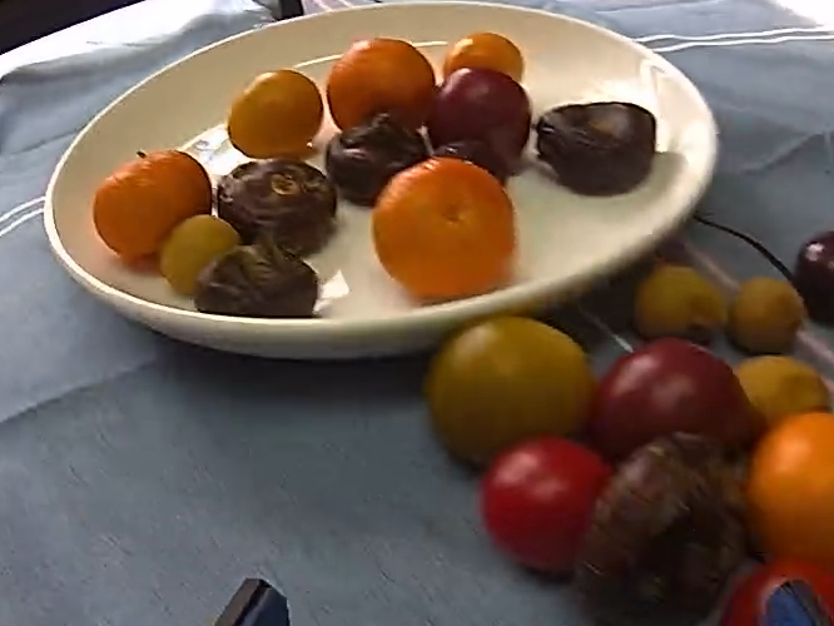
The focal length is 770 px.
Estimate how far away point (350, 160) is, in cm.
26.5
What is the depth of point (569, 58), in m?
0.339
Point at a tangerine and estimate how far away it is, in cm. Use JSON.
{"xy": [442, 228], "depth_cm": 21.8}
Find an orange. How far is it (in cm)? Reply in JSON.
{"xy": [822, 491], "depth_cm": 15.8}
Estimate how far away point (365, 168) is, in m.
0.264
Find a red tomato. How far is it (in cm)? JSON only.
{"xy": [542, 503], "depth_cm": 16.2}
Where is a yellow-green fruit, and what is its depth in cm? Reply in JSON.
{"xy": [511, 384], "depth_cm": 18.3}
